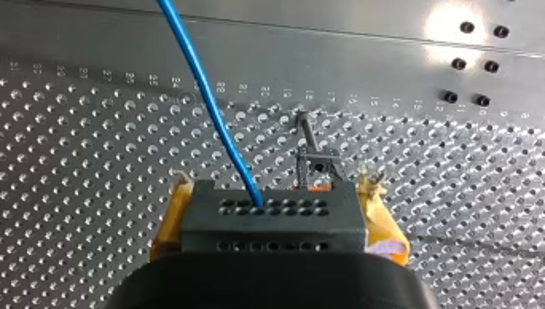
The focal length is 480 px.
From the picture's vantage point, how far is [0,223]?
0.499 m

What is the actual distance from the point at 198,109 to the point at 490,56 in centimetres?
27.5

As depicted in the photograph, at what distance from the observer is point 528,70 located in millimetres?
449

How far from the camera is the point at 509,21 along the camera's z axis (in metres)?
0.436

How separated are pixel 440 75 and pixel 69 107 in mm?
351

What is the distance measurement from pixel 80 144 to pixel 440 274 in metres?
0.399

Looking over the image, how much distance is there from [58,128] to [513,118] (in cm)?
43.8

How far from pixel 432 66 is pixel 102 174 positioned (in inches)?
13.23

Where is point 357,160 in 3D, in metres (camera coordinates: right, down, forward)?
(0.085, 0.006, 0.478)

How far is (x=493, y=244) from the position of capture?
50.6 centimetres

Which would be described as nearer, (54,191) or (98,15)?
(98,15)

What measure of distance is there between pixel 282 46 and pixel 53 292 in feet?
1.191

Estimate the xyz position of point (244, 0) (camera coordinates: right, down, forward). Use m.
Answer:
(-0.025, -0.135, 0.433)

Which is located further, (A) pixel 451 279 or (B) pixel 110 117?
(A) pixel 451 279

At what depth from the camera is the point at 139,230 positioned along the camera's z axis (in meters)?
0.501

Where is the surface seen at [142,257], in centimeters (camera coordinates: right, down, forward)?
(-13.9, 11.0, 51.2)

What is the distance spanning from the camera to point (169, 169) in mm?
481

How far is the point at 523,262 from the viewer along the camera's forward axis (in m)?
0.512

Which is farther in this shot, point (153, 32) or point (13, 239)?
point (13, 239)

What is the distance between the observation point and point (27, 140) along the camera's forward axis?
1.547 feet

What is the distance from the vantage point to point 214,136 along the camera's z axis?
471mm
